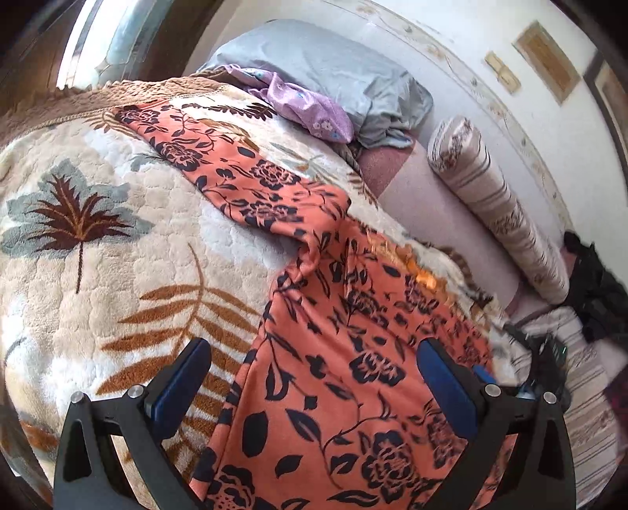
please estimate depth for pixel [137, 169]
Approximately 19.3cm.
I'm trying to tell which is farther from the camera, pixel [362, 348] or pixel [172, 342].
Pixel [362, 348].
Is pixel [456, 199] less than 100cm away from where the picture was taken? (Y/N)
Y.
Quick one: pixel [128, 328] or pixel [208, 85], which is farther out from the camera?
Pixel [208, 85].
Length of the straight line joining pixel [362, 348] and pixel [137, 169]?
Approximately 30.1cm.
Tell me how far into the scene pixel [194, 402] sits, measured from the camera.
Approximately 11.9cm.
